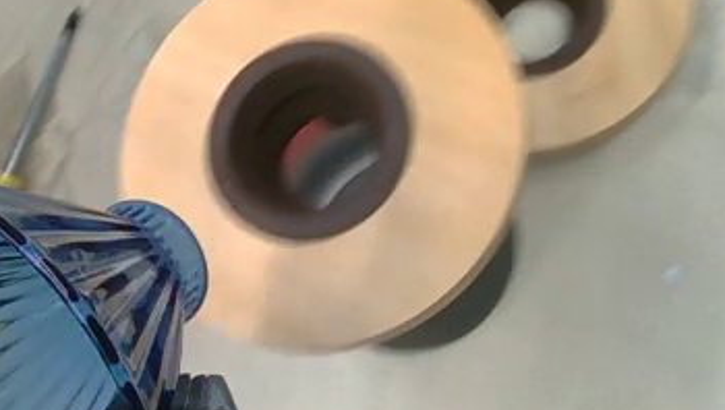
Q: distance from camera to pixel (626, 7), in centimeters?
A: About 36.8 cm.
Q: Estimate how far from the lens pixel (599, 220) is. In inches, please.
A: About 14.7 in.
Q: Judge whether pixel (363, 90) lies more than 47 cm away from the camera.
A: No.
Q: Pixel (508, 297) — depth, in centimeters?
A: About 37.5 cm.
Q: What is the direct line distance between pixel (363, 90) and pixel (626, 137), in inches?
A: About 6.3 in.
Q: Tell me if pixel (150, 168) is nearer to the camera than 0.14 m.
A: No.
